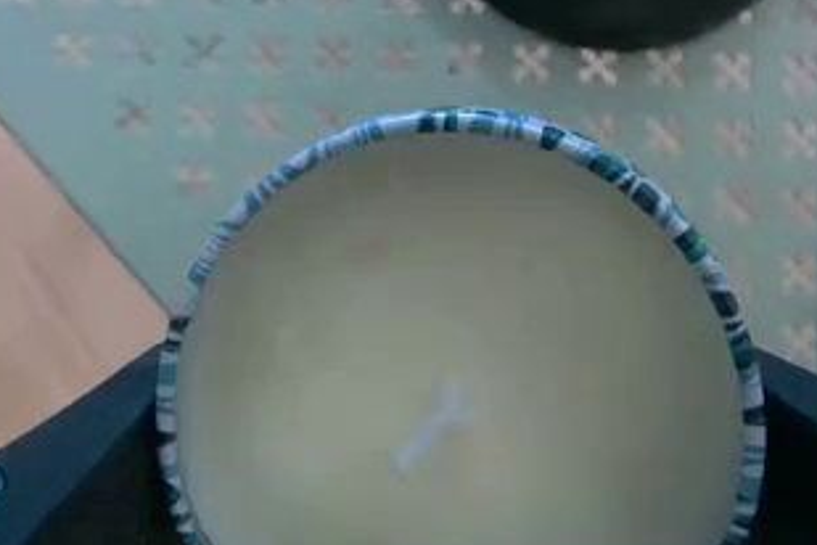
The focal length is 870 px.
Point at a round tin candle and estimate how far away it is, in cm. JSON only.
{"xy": [456, 435], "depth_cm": 8.9}
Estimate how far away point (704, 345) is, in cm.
8.3
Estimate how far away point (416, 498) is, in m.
0.088
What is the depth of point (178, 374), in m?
0.085
